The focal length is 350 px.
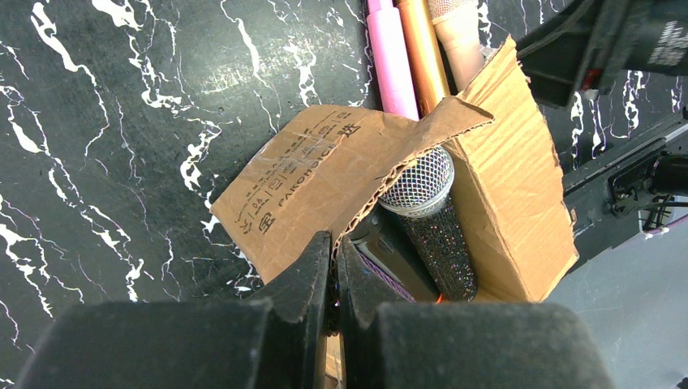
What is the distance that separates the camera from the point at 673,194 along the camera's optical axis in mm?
509

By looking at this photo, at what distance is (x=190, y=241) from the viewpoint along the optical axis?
33.5 cm

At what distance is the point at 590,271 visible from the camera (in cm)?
53.9

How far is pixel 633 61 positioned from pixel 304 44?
0.894 feet

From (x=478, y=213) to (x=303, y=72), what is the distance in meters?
0.210

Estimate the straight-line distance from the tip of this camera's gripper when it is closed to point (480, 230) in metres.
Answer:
0.160

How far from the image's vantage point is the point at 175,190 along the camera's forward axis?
1.057 feet

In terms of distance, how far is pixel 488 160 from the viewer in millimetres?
223

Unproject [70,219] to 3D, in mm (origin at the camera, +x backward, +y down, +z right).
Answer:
(-299, 18, -230)

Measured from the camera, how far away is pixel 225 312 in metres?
0.033

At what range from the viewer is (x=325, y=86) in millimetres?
352

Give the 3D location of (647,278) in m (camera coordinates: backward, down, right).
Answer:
(-0.593, 0.138, 0.531)

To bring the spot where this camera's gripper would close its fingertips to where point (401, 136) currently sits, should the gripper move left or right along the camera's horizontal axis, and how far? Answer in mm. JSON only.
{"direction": "right", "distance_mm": 33}

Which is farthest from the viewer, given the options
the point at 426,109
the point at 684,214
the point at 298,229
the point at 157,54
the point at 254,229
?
the point at 684,214

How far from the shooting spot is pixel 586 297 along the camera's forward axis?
0.547m

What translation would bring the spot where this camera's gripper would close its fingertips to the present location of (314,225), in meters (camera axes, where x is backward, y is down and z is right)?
(-0.016, -0.005, -0.009)

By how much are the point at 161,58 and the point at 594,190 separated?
22.73 inches

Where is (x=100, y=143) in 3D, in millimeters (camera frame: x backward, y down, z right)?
(-296, -46, -203)

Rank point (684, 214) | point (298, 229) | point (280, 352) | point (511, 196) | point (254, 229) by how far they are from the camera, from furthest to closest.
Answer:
point (684, 214), point (511, 196), point (254, 229), point (298, 229), point (280, 352)

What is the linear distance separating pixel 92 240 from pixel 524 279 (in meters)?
0.375

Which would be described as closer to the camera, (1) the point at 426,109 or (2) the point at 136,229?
(2) the point at 136,229

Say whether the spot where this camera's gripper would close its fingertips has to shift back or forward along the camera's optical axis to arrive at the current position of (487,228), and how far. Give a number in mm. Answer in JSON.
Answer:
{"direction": "forward", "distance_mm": 106}

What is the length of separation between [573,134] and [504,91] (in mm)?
346

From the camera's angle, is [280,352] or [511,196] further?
[511,196]

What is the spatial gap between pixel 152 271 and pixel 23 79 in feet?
0.610

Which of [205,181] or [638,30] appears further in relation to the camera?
[205,181]

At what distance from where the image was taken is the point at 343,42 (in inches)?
13.77
